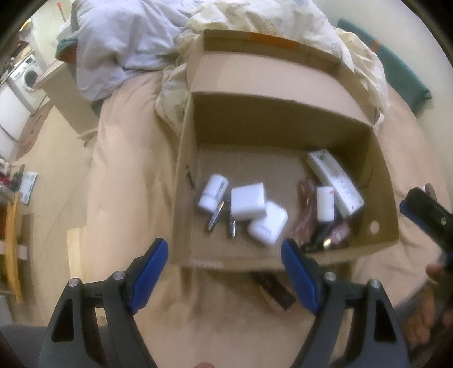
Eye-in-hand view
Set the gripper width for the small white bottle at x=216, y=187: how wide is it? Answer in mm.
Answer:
Somewhere near 27 millimeters.
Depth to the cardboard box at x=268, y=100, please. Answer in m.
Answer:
Depth: 0.18 meters.
